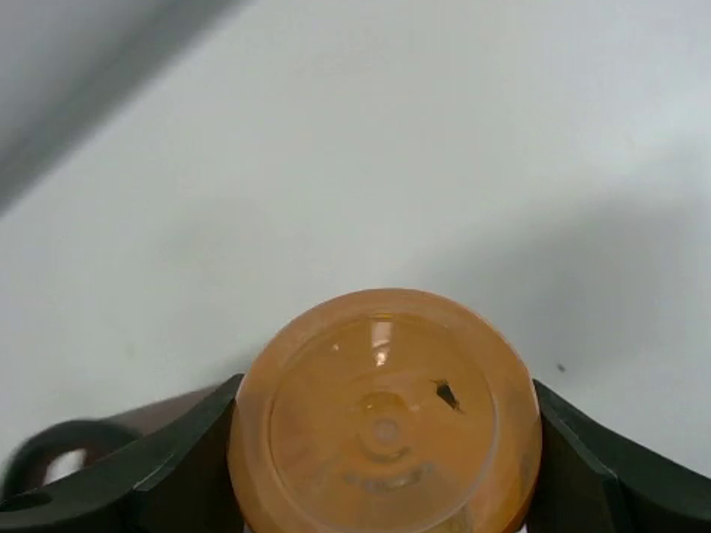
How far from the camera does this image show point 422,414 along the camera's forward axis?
109mm

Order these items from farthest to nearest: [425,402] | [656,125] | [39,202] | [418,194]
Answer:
1. [39,202]
2. [418,194]
3. [656,125]
4. [425,402]

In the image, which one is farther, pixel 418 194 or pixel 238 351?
pixel 238 351

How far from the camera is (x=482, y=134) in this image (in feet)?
1.389

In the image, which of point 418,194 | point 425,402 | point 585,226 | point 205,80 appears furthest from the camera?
point 205,80

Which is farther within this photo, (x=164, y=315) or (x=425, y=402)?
(x=164, y=315)

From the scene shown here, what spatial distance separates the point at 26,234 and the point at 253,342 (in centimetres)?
34.0

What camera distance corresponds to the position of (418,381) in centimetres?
11.2

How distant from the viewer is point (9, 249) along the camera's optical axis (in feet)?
2.372

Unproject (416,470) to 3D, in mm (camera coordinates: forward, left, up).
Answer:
(103, -11, -36)

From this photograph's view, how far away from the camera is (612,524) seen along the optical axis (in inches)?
2.94

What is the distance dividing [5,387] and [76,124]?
1.170 feet

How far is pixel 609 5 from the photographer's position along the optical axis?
1.226 ft

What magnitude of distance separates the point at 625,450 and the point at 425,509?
34mm

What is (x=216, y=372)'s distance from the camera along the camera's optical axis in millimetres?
582

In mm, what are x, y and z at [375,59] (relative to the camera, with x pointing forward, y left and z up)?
(459, -16, 157)

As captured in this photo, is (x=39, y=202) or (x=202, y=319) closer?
(x=202, y=319)

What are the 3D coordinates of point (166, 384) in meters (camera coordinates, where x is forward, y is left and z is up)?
(0.619, 0.195, -0.123)

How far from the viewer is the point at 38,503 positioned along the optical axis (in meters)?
0.074

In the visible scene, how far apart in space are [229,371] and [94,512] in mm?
517

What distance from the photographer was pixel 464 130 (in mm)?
430

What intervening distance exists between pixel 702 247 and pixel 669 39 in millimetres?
130

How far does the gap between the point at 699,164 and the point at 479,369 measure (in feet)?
1.053
